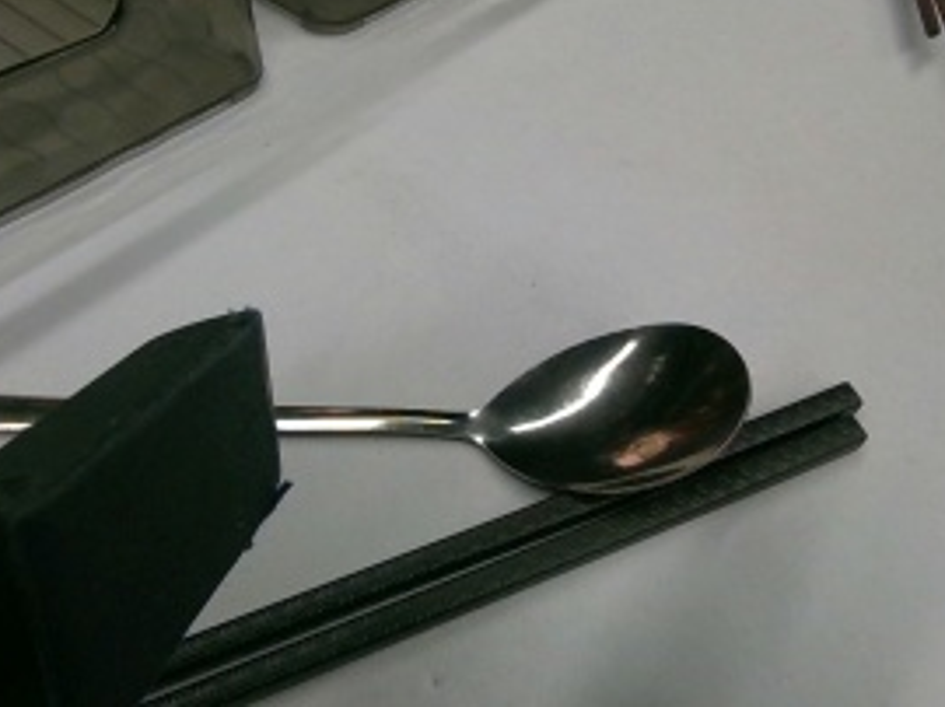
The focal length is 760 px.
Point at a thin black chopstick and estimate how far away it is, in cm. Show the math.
Pixel: (313, 631)
Opposite edges: (492, 521), (518, 586)
Span in pixels = √((518 - 492)² + (586 - 521)²) = 70 px
Physical span ≈ 1.2 cm
Depth = focal length · physical span / span in pixels = 760 · 1.2 / 70 = 13.0 cm
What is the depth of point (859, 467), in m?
0.158
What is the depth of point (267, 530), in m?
0.132
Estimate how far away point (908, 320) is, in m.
0.187
